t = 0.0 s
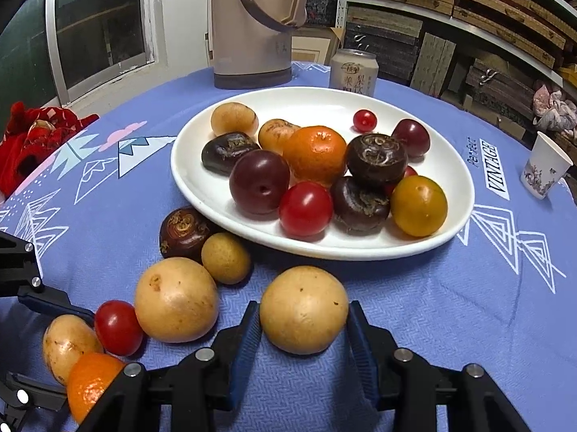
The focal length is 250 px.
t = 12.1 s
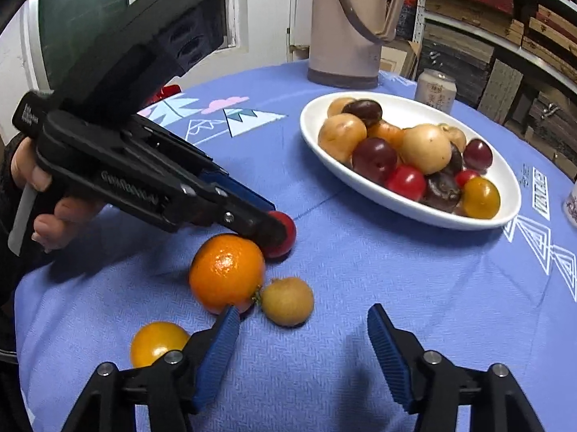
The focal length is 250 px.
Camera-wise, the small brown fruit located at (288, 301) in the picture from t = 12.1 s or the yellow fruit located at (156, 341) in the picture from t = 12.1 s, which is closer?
the yellow fruit
